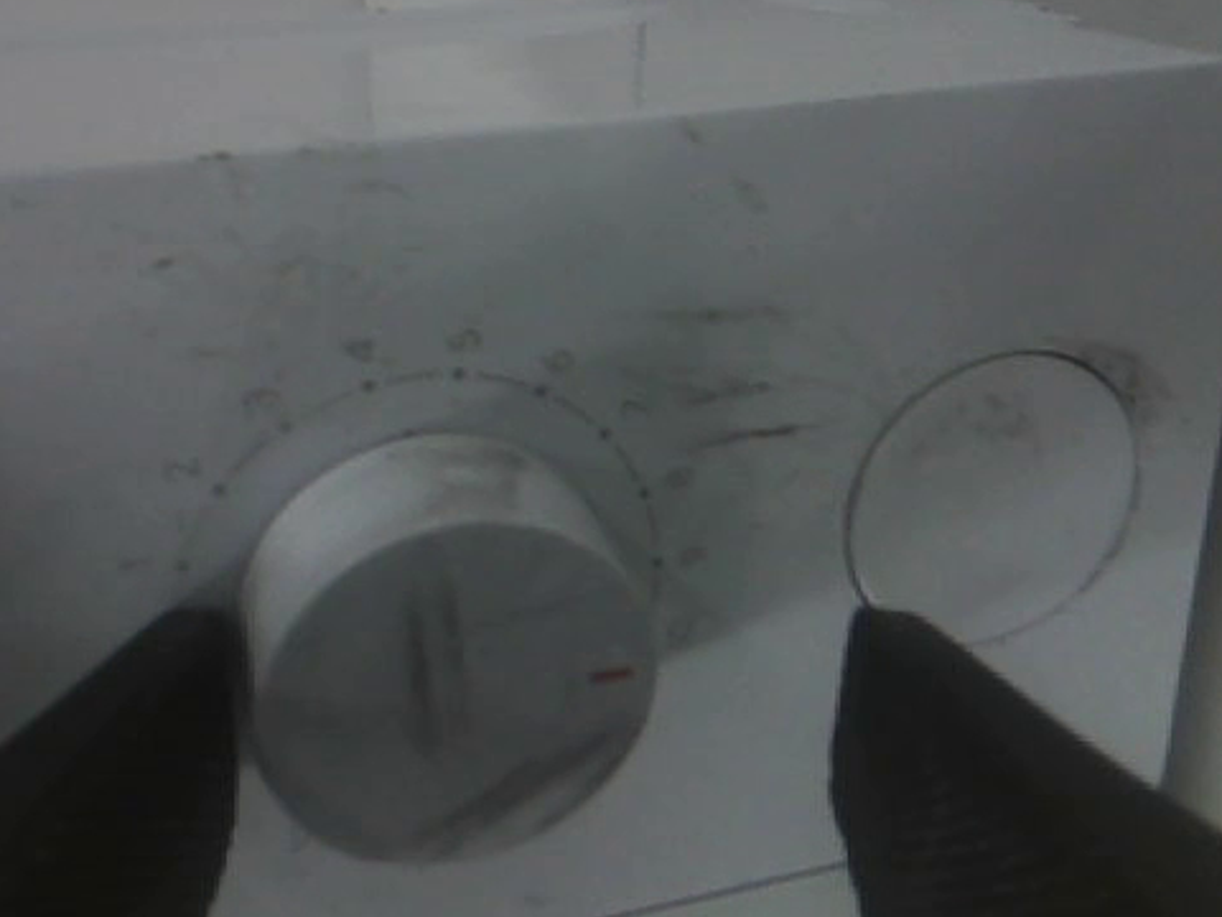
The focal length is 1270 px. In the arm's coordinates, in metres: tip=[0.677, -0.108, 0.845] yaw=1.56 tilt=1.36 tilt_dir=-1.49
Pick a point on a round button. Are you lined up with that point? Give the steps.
Round button: pixel (983, 490)
Where the gripper would land if lowered straight down: (526, 710)
Offset right in the picture ≈ -0.013 m, after correcting for the viewing angle (in raw pixels, the point is right of the landing spot)
Offset up in the picture ≈ 0.011 m
Picture right, in the arm's axes = (cos(yaw), sin(yaw)) = (cos(1.56), sin(1.56)) = (0.011, 1.000)
Picture up, in the arm's axes = (-sin(yaw), cos(yaw)) = (-1.000, 0.011)
Move = offset right * picture right + offset up * picture up = -0.013 * (0.011, 1.000) + 0.011 * (-1.000, 0.011) = (-0.011, -0.013) m
Goal = tip + move = (0.677, -0.108) + (-0.011, -0.013) = (0.666, -0.121) m
Distance to move = sqrt((-0.011)^2 + (-0.013)^2) = 0.017 m
Lined up (within 0.02 m)? 0.017 < 0.02, so yes
